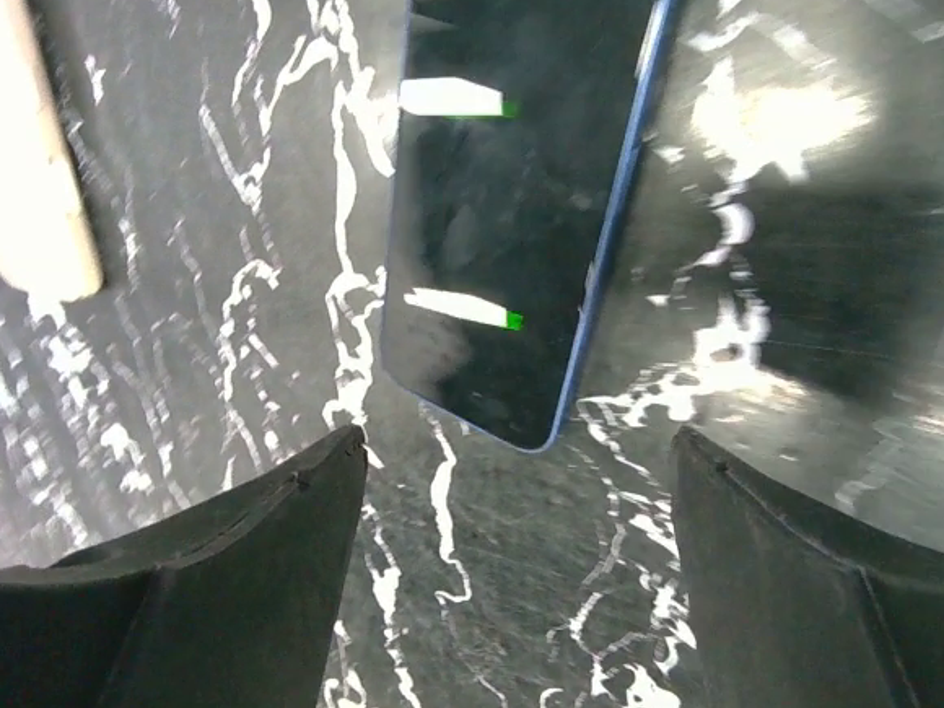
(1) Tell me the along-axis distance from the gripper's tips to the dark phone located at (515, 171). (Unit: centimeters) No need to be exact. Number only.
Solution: 7
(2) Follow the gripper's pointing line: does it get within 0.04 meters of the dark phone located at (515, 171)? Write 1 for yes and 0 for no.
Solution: 1
